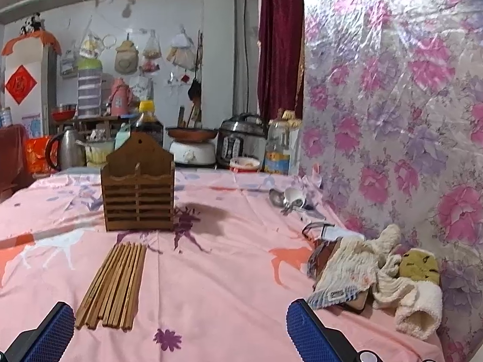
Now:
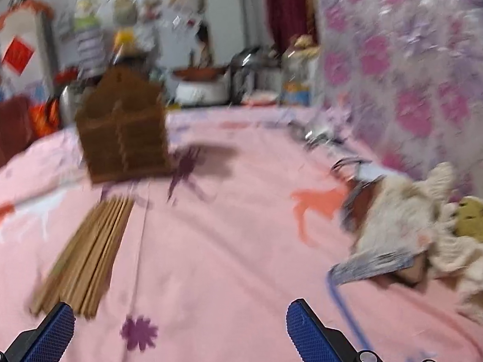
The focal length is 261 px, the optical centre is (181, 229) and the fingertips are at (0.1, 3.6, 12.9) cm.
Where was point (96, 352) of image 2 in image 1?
[136, 352]
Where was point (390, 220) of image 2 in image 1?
[343, 268]
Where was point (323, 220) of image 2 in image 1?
[294, 270]
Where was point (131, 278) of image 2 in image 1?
[155, 304]
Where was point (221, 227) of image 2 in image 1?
[217, 272]
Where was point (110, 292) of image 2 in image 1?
[139, 313]
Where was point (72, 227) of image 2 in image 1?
[97, 262]
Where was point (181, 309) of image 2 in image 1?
[195, 325]
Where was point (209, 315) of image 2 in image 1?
[216, 329]
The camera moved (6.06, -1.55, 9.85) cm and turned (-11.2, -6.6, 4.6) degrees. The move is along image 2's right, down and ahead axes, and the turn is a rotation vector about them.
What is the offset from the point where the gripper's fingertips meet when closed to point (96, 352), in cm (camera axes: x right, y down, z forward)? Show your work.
Same point in image 1: (136, 352)
Lens distortion: too large to triangulate
Depth: about 18.5 cm
Right of the camera: about -6.9 cm
Down from the camera: about 10.0 cm
Offset = (right, down, depth) - fingertips = (-6.9, 10.0, 18.5) - (0.1, 3.6, 12.9) = (-7.0, 6.4, 5.6) cm
If I closed now, would that point be between the fingertips? no
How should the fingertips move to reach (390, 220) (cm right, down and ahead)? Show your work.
Same point in image 1: (343, 268)
Lens distortion: too large to triangulate
Depth: about 20.5 cm
Right of the camera: about 21.6 cm
Down from the camera: about -0.9 cm
Offset = (right, down, depth) - fingertips = (21.6, -0.9, 20.5) - (0.1, 3.6, 12.9) = (21.5, -4.5, 7.6) cm
If I closed now, would that point be between the fingertips? no
